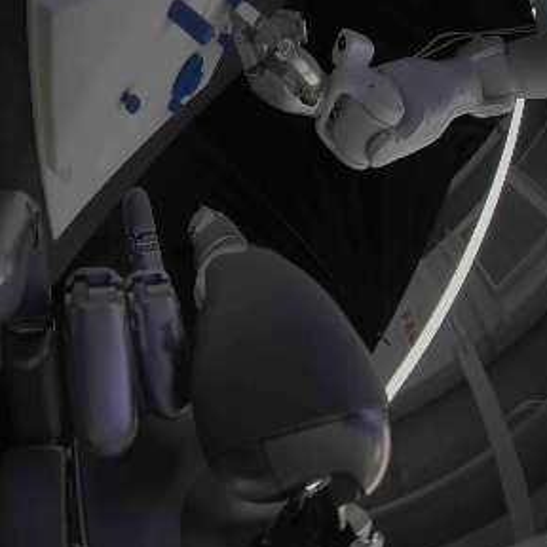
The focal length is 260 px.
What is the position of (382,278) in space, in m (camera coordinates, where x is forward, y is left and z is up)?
(1.254, -0.548, -0.023)

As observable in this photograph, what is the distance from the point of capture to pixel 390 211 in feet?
3.581

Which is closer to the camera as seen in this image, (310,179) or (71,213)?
(71,213)

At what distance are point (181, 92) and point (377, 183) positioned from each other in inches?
35.68

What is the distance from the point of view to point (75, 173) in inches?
6.77

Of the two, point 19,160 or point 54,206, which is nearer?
point 19,160

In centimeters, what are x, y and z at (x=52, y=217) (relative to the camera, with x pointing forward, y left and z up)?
(17.2, 19.9, 4.0)

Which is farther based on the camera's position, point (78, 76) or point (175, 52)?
point (175, 52)

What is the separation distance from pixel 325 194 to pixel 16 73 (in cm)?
98.7

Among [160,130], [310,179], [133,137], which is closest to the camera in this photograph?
[133,137]

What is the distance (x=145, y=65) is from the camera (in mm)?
161

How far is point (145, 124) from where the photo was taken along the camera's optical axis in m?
0.276

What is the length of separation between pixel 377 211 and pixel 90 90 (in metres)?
1.113

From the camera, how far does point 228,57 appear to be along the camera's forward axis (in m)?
0.490

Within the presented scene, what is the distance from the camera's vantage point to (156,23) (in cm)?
13.6

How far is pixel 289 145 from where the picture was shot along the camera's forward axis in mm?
887

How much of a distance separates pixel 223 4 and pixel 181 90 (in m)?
0.109

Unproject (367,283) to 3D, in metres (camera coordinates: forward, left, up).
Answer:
(1.234, -0.459, -0.043)

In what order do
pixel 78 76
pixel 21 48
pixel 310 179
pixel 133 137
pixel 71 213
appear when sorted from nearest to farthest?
pixel 21 48
pixel 78 76
pixel 71 213
pixel 133 137
pixel 310 179

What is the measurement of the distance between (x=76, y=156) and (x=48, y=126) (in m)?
0.046

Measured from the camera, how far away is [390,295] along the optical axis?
52.34 inches

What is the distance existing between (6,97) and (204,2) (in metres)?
0.216

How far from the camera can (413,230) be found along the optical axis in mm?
1186
